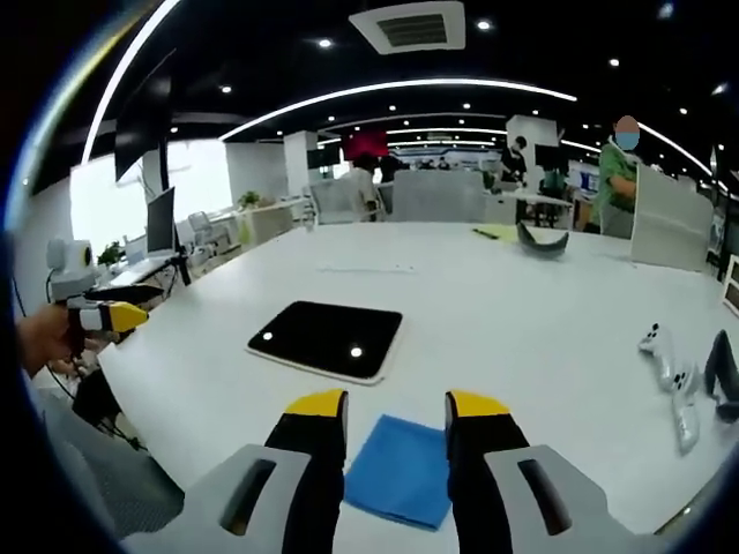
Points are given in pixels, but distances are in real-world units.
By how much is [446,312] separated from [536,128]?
645.6 centimetres

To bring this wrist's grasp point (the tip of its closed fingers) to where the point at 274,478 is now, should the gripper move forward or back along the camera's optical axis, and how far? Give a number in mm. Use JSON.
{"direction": "back", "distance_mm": 86}

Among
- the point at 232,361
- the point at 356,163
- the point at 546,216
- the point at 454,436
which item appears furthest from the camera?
the point at 546,216

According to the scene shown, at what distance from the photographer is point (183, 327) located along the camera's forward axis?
15.86 inches

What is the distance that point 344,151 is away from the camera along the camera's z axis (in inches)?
112.91

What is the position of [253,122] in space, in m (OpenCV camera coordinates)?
(-2.654, -3.250, 3.616)

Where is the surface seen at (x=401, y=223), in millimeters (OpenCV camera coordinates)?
(80, -280, 1119)

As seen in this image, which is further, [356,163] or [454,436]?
[356,163]

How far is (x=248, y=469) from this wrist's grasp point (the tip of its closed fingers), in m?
0.097

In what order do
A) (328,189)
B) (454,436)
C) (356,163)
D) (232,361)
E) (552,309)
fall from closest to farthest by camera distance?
(454,436) < (232,361) < (552,309) < (328,189) < (356,163)

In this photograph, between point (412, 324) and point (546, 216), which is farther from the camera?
point (546, 216)

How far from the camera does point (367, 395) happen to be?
0.859ft

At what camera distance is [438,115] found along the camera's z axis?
5.030m

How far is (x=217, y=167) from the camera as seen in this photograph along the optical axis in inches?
156.10

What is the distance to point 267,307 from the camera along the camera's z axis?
471 millimetres

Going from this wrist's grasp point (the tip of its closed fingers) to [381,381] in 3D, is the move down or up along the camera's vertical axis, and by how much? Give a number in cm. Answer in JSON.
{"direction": "down", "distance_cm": 6.5}

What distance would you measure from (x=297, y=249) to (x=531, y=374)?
2.696 ft

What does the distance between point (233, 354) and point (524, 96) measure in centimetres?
592.4

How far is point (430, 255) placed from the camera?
2.223ft

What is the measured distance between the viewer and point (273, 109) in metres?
3.568

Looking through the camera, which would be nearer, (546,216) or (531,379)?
(531,379)

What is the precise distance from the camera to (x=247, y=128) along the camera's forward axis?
414.6 cm

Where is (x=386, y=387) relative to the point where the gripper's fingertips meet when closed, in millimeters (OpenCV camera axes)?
(-9, 69, 144)

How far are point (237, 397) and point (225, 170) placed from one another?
19.183ft

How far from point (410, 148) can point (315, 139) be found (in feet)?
8.517

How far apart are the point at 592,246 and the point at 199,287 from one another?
56.75 inches

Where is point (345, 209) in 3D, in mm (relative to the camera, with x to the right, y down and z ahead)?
(-329, -629, 2001)
